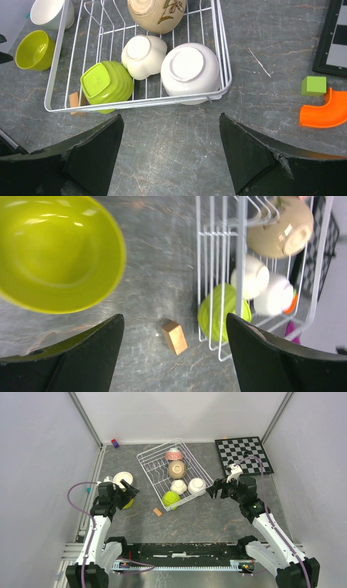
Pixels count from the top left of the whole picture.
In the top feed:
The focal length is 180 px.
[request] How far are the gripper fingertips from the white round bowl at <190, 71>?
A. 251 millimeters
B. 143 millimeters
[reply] B
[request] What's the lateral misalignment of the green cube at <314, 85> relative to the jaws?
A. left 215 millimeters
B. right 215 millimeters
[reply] B
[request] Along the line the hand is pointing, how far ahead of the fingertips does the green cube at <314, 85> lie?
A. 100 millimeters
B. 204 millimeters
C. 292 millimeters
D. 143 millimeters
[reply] A
